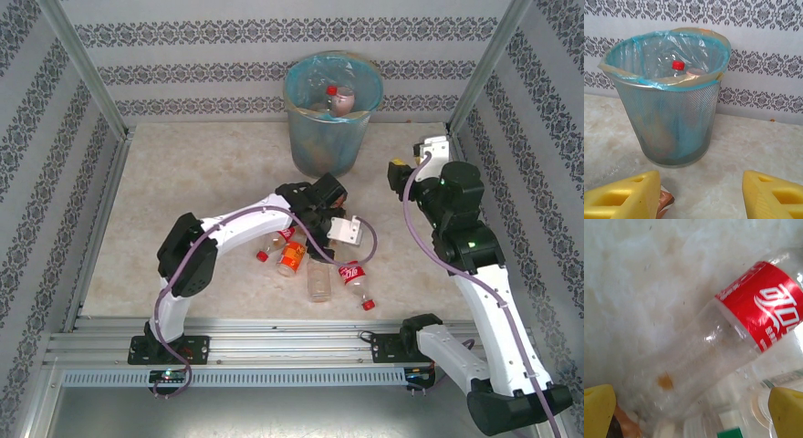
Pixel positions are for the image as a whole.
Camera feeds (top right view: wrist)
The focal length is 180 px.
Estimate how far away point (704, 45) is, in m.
0.457
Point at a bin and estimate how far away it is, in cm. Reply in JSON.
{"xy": [669, 95], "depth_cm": 30.8}
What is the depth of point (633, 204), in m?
0.060
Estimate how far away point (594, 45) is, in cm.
59.2
